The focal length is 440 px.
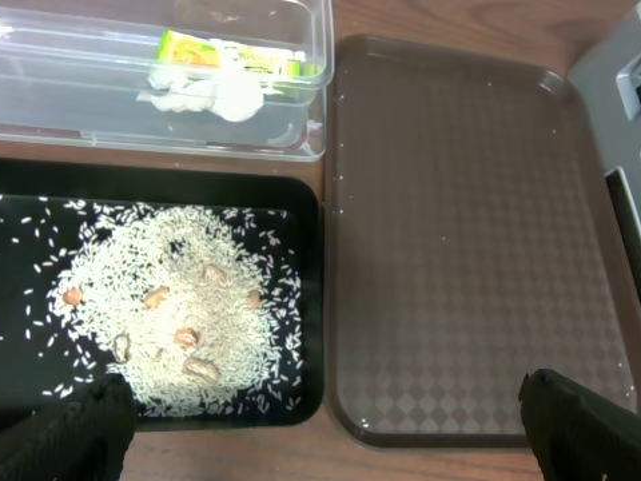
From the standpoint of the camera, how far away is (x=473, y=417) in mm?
339

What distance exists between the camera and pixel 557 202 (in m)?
0.440

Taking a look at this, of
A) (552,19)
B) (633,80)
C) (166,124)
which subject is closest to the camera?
(166,124)

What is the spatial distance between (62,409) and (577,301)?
0.431m

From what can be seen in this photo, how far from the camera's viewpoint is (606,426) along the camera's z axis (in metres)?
0.068

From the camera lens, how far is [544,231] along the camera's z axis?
0.423 metres

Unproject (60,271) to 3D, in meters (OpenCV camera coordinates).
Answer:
(-0.195, 0.023, 0.325)

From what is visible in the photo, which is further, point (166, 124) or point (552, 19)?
point (552, 19)

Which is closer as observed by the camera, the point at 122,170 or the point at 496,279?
the point at 122,170

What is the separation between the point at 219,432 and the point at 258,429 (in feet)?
0.089

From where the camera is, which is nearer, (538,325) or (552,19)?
(538,325)

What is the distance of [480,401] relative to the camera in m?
0.345

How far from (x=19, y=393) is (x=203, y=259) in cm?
15.1

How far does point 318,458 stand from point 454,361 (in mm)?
133

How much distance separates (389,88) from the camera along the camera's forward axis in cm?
45.8

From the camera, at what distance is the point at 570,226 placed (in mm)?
431

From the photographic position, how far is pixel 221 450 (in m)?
0.301

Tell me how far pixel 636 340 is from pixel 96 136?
0.512 m

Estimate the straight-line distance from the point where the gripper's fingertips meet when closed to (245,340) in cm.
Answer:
24.4

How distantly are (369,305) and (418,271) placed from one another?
57 mm

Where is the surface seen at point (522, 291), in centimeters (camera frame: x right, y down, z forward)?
(18.4, 4.7, 39.2)

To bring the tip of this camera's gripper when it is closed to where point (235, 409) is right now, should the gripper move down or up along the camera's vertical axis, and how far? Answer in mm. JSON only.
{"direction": "down", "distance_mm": 87}

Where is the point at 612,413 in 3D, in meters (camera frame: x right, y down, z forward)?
(0.048, 0.029, 0.070)

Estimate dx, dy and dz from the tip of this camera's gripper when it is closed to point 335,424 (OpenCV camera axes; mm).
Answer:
(11, 101, 223)

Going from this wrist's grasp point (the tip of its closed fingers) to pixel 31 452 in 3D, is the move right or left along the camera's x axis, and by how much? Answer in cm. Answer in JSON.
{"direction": "left", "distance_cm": 4.3}

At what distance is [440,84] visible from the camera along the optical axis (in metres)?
0.475

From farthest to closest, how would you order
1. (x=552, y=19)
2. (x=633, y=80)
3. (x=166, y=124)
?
(x=552, y=19), (x=633, y=80), (x=166, y=124)
